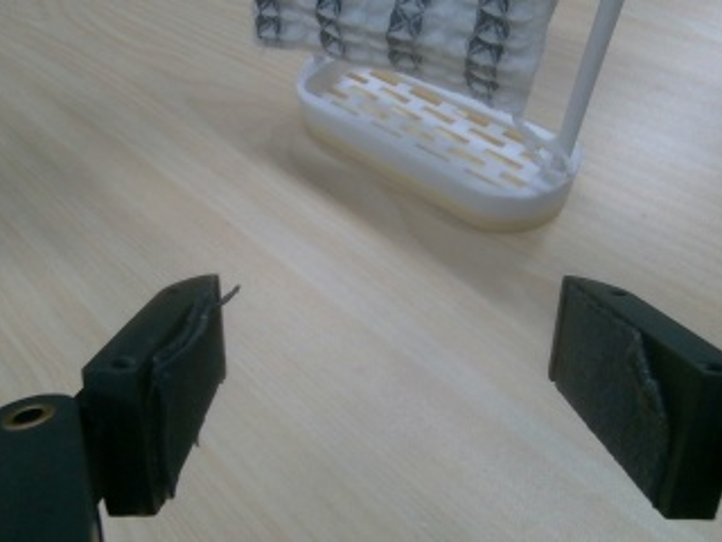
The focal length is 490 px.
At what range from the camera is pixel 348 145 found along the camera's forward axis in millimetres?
271

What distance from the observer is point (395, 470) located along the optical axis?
7.18 inches

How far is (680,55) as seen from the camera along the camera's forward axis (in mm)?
305

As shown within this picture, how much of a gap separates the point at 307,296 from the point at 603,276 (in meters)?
0.133

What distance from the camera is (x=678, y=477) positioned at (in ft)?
0.228

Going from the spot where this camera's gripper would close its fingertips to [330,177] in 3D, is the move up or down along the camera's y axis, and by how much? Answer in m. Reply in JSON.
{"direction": "up", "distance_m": 0.058}

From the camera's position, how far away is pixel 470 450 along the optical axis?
185mm

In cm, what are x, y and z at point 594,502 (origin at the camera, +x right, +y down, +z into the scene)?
(8.1, 8.0, 17.2)

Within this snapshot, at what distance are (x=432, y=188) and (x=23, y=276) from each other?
0.216 metres

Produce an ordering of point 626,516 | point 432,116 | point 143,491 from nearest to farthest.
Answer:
point 143,491, point 626,516, point 432,116

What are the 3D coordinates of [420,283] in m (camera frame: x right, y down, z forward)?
(0.027, 0.006, 0.228)

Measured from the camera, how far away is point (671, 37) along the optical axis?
317 mm

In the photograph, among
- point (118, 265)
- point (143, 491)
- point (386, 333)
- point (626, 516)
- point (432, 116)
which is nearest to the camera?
point (143, 491)

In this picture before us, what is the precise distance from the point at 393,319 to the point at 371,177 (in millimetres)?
89

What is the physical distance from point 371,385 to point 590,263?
11.5 cm

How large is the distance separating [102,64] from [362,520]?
0.361 m

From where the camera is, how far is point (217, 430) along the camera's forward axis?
194 millimetres

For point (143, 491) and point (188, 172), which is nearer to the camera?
point (143, 491)

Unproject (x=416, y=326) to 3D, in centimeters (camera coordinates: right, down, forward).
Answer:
(2.4, 2.4, 21.6)

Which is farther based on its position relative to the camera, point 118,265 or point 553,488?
point 118,265

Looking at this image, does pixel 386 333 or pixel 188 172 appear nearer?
pixel 386 333

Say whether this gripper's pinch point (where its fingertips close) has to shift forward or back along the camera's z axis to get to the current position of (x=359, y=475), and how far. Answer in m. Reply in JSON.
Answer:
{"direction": "forward", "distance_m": 0.069}

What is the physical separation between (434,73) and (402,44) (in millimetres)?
18

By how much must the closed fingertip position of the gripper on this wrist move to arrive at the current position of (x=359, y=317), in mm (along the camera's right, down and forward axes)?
(-5, 14, 107)

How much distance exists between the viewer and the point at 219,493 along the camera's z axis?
18.1cm

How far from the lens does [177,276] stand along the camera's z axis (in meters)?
0.240

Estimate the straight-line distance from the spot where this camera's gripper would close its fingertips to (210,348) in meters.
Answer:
0.043
